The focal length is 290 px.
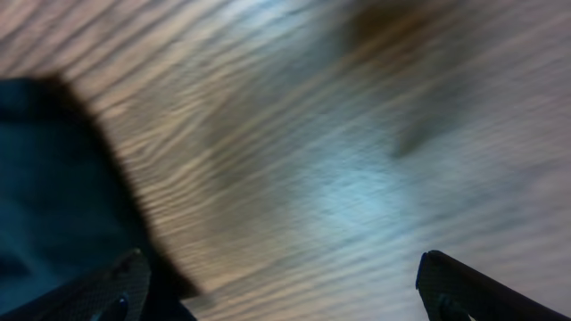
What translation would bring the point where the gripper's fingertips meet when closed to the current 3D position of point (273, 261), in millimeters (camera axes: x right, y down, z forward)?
(-5, 23, 69)

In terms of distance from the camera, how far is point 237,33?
105 mm

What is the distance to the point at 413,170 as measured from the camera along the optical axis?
0.395ft

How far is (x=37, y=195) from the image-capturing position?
0.424ft

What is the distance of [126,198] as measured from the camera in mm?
157

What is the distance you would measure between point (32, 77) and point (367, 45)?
0.476 ft

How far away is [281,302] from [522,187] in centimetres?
14.2

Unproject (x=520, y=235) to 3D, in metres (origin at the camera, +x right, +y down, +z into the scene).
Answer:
(0.106, 0.034, 0.127)

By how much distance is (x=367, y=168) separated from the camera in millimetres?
123

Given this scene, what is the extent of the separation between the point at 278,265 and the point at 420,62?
12.5cm

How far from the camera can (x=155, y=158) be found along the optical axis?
0.141 metres

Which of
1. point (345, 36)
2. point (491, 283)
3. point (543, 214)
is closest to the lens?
point (491, 283)

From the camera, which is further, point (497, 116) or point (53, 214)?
point (53, 214)

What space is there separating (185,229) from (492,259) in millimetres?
157

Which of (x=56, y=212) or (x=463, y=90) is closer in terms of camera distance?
(x=463, y=90)

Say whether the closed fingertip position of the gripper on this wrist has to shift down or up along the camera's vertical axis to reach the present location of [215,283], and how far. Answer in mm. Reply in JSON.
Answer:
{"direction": "down", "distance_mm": 44}

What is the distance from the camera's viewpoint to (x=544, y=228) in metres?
0.123

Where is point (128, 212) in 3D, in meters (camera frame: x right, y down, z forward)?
(-0.085, 0.029, 0.158)

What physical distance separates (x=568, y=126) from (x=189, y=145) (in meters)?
0.147

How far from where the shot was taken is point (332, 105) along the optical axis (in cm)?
11.2

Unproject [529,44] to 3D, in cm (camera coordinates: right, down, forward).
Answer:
(7.8, -3.7, 9.1)

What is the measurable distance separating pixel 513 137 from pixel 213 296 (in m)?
0.186

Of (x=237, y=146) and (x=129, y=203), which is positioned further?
(x=129, y=203)

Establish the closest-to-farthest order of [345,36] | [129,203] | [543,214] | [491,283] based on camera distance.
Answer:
[491,283] < [345,36] < [543,214] < [129,203]

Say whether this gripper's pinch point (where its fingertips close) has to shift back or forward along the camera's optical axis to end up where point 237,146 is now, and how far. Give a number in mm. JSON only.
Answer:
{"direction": "forward", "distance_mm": 34}

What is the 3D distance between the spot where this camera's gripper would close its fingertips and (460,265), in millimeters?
52

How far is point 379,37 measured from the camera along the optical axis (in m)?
0.098
